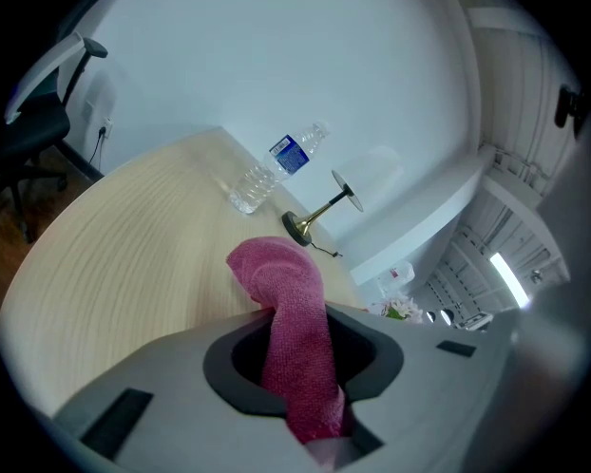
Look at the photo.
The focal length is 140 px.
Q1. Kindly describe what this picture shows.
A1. A gripper holds a pink cloth above a light wooden table on which a plastic bottle and a small lamp stand, with an office chair nearby.

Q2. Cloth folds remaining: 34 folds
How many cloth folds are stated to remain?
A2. There are 34 folds remaining.

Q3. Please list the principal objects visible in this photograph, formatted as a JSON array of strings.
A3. ["pink cloth", "plastic bottle", "lamp", "table", "office chair", "flowers", "power outlet", "gripper"]

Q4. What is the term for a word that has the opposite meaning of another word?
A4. An antonym

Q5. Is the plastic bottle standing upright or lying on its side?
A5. The plastic bottle is standing upright.

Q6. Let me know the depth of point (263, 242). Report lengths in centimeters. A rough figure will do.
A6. Around 12 cm.

